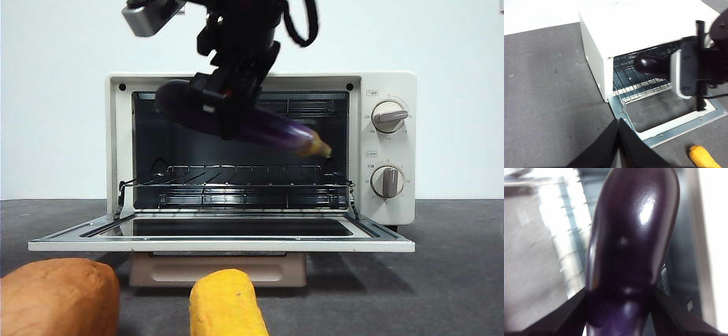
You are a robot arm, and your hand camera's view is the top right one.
### Looking at the image, does the oven near x=644, y=24 sit to the right of the end effector?
yes

### Looking at the image, does the cob near x=703, y=158 sit to the right of the end effector?
yes

### How far should the end effector advance along its axis to be level with the cob near x=703, y=158?
The forward offset of the cob near x=703, y=158 from the gripper's fingertips along the approach axis is 17.7cm.

### In the direction the fingers point, how far is the oven near x=644, y=24 ahead of the jaws?
Projected onto the approach axis, the distance from the fingertips to the oven near x=644, y=24 comes to 30.3cm.

